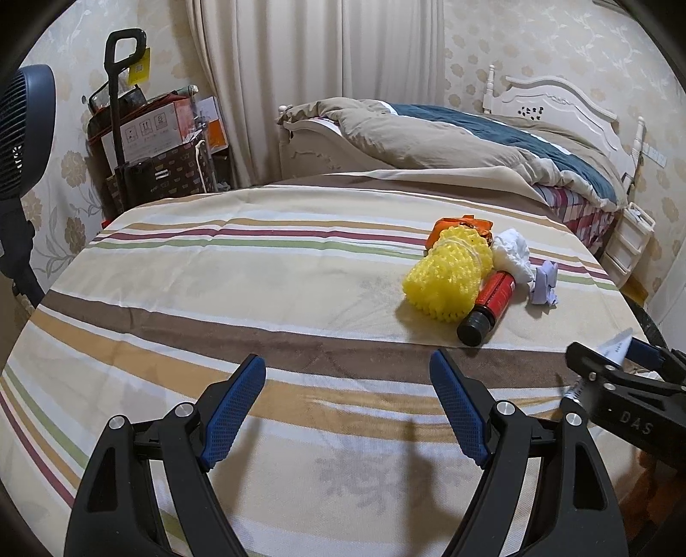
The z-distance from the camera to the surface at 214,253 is 0.235 metres.
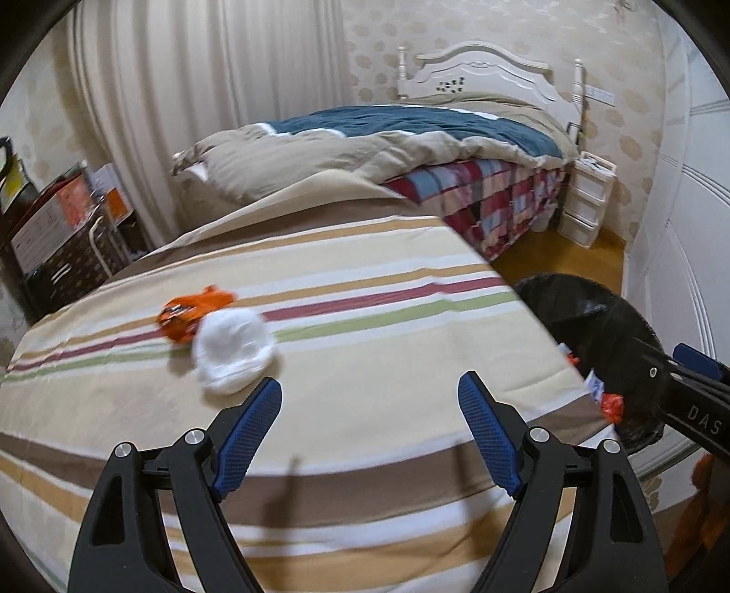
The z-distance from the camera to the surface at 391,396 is 0.151 metres.
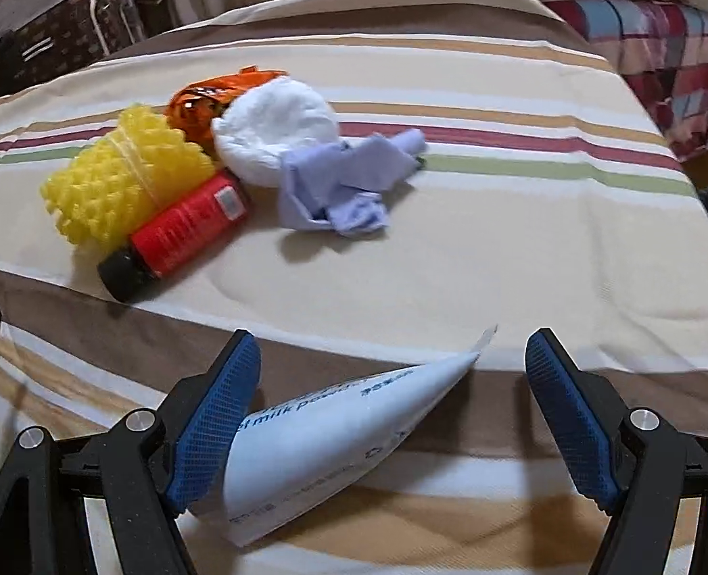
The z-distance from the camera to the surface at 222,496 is 0.089 metres.
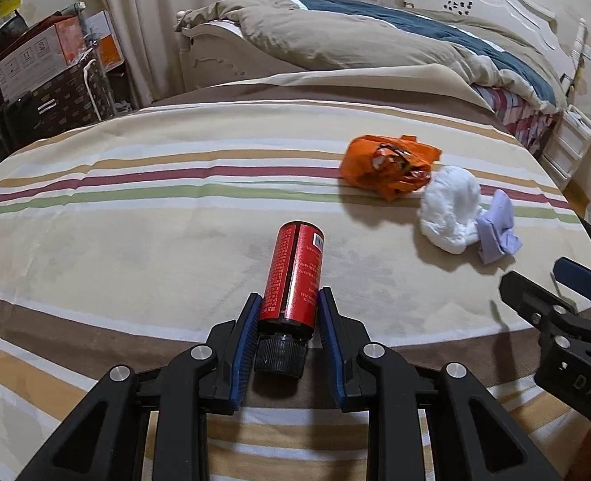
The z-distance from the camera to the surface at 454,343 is 0.115 metres.
